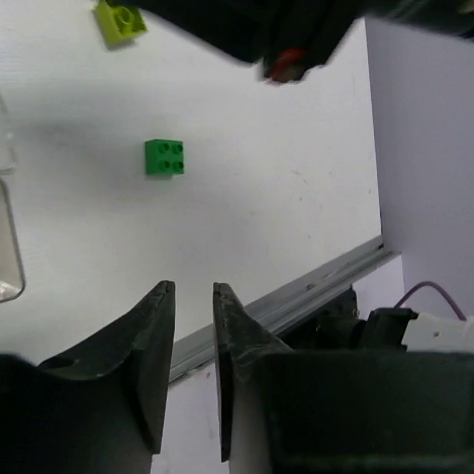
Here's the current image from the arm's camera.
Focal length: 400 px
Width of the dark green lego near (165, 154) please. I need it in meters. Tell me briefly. It's about 0.035m across.
